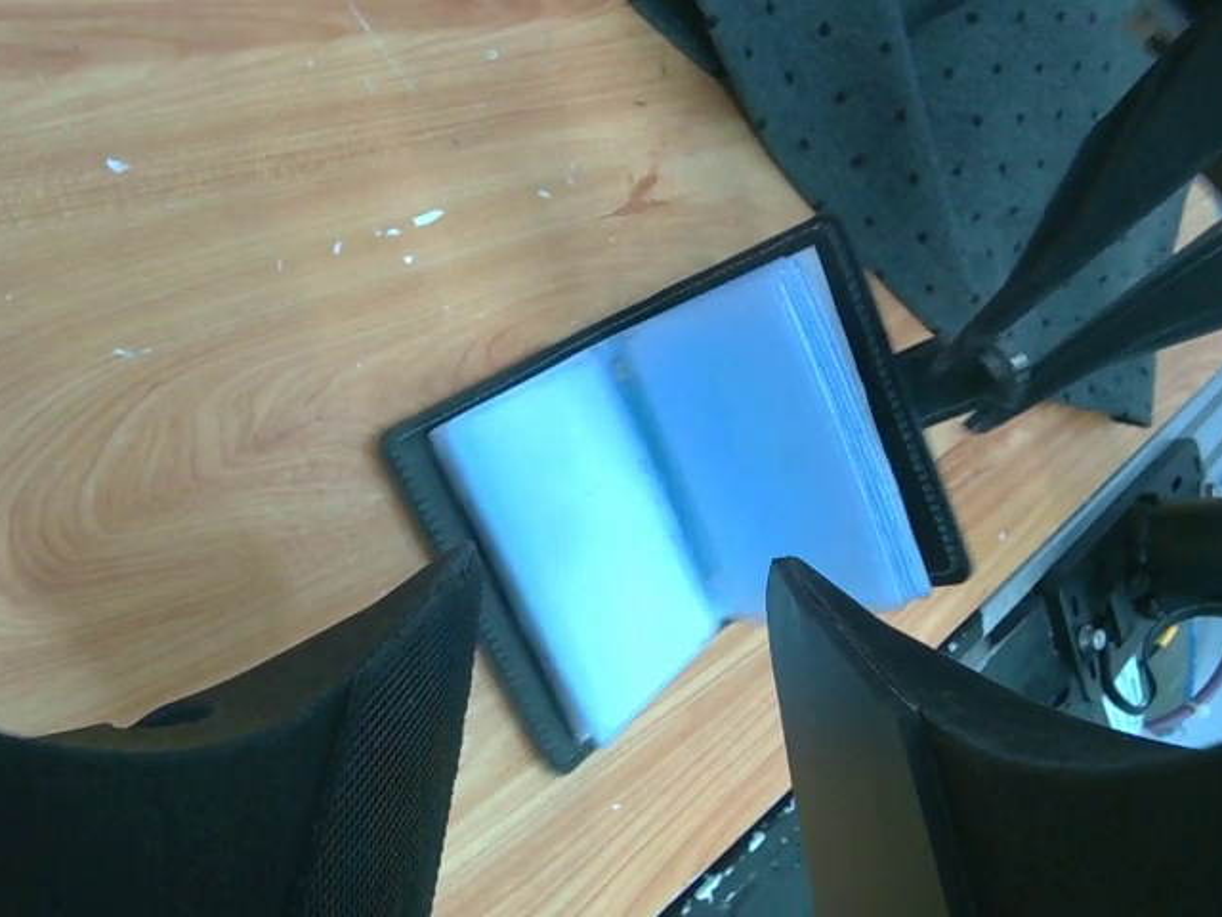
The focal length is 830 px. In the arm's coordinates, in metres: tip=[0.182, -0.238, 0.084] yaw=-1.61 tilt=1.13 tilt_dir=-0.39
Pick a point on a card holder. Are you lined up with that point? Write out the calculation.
Card holder: at (608, 342)
Where the gripper would land if lowered vertically: (448, 570)
Error right in the image ≈ 0.039 m
Error up in the image ≈ 0.066 m
Image right, in the arm's axes = (cos(yaw), sin(yaw)) = (cos(-1.61), sin(-1.61)) = (-0.039, -0.999)
Image up, in the arm's axes = (-sin(yaw), cos(yaw)) = (0.999, -0.039)
Move = error right × image right + error up × image up = 0.039 × (-0.039, -0.999) + 0.066 × (0.999, -0.039) = (0.064, -0.042) m
New position = tip + move = (0.182, -0.238) + (0.064, -0.042) = (0.246, -0.280) m
Length of the move = √(0.064² + (-0.042)²) = 0.077 m
Lined up (within 0.02 m)? 0.077 ≥ 0.02, so no
